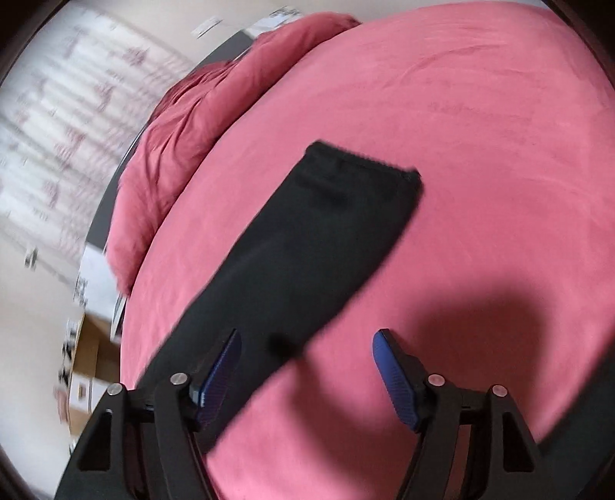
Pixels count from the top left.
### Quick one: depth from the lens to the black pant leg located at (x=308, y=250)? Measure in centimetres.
about 15.9 centimetres

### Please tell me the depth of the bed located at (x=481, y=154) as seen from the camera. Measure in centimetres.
about 11.4 centimetres

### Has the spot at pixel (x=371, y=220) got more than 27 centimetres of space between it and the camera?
no

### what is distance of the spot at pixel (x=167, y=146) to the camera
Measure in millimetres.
about 705 millimetres

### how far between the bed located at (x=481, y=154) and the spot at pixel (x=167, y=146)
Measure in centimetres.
about 95.5 centimetres

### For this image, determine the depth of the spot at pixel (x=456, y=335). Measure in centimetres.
about 9.2 centimetres

